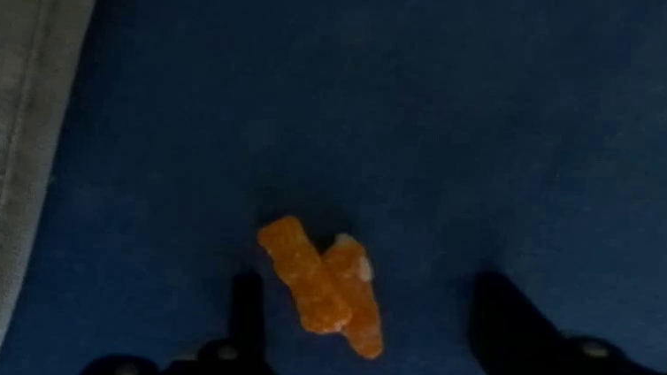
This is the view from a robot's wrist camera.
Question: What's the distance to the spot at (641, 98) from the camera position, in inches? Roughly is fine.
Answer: 6 inches

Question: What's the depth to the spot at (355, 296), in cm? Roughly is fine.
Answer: 15 centimeters

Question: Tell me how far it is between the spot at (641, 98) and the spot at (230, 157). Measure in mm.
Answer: 96 millimeters

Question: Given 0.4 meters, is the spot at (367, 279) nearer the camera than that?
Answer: yes

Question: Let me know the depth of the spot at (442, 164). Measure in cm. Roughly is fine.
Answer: 16 centimeters

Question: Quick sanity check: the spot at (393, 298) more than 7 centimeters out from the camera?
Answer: yes

